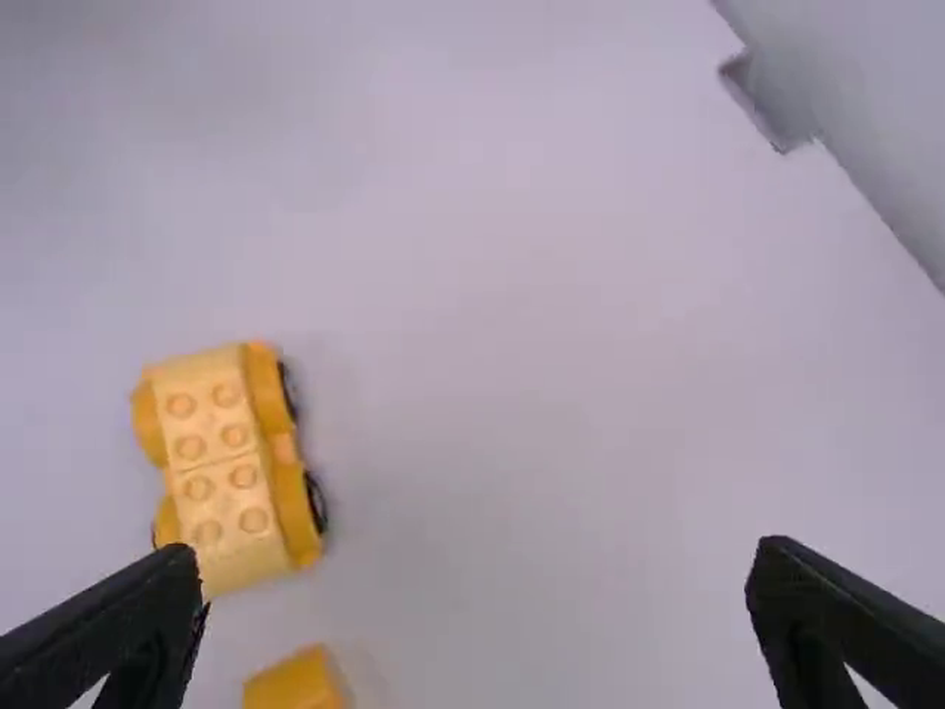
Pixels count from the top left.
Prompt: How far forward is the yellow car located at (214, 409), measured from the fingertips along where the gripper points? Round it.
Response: 0.11 m

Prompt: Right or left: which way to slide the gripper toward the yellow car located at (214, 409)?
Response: Left

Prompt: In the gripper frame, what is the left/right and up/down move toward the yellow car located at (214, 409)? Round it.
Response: Left 0.10 m; down 0.04 m

